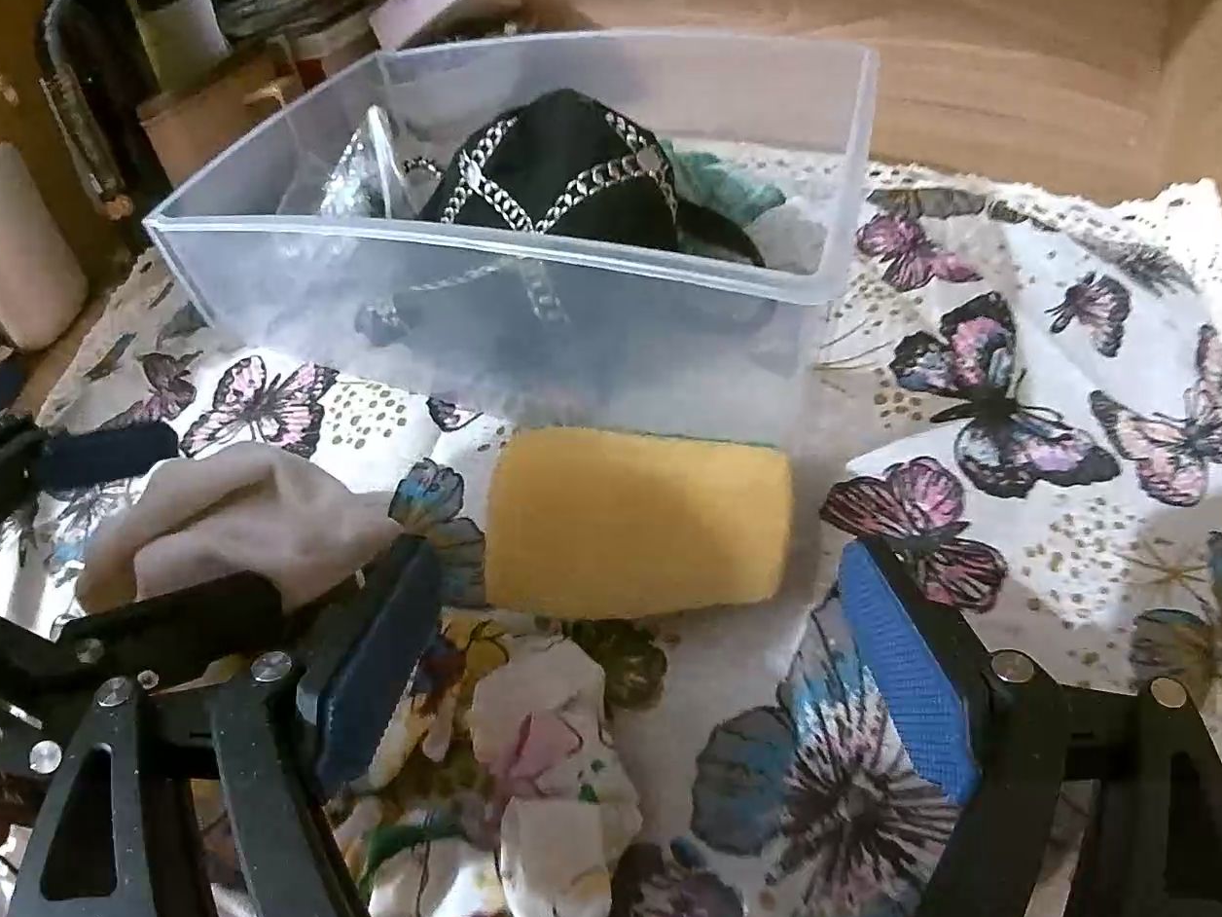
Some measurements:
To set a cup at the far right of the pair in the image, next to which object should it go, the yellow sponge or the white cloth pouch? The yellow sponge.
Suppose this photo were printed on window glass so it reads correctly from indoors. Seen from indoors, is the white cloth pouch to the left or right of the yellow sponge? Left.
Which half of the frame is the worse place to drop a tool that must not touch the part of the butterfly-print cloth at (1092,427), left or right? Right.
